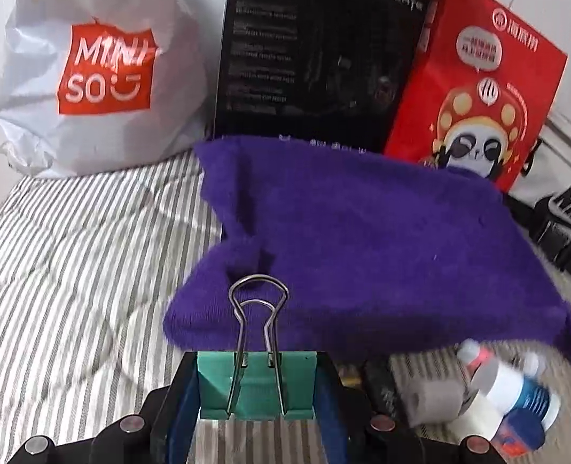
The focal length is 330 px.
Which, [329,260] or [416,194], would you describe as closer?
[329,260]

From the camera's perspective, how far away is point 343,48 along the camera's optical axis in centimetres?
30.9

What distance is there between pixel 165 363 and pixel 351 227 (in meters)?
0.199

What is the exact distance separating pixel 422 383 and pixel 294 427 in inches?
3.15

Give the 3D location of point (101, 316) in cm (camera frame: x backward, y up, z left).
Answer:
(-18.8, -5.4, 12.2)

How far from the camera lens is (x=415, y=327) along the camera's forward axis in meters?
0.194

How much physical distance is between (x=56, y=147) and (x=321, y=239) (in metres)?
0.270

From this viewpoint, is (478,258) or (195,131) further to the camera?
(195,131)

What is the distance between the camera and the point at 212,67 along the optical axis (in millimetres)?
319

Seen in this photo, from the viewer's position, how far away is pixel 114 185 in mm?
295

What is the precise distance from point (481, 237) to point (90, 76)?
433 millimetres

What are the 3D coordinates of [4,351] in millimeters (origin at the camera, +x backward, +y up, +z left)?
(-147, -73, 186)

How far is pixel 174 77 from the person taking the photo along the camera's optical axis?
10.40 inches

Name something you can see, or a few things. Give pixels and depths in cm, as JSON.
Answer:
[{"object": "red panda bag", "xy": [475, 83], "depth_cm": 32.3}, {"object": "purple towel", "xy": [368, 248], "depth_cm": 27.9}, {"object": "black box", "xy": [314, 50], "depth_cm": 30.9}, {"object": "Miniso bag", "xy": [100, 56], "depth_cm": 21.4}, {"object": "teal binder clip", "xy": [255, 385], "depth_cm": 10.6}]

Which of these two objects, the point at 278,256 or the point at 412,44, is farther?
the point at 412,44

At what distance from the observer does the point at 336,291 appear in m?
0.235

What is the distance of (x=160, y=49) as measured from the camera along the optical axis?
0.221m

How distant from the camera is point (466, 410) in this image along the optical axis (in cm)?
15.7
